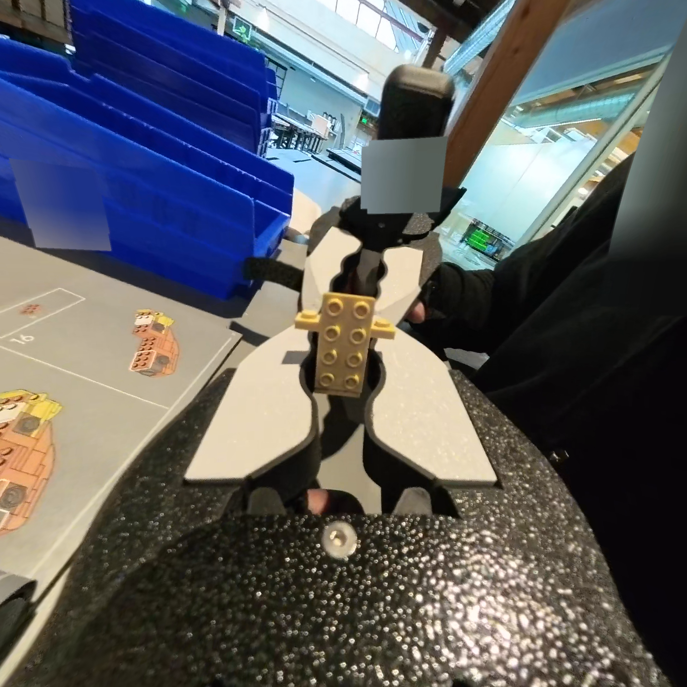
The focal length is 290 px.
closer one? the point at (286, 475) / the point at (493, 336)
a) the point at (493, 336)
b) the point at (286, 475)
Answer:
b) the point at (286, 475)
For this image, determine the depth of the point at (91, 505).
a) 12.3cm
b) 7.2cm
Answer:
a) 12.3cm
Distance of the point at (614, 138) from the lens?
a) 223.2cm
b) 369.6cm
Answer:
a) 223.2cm
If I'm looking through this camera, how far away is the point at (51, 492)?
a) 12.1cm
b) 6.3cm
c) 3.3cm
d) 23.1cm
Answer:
a) 12.1cm
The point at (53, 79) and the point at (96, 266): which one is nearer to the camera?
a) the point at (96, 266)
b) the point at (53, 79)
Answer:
a) the point at (96, 266)
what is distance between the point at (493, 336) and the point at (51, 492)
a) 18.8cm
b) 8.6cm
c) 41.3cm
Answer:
c) 41.3cm
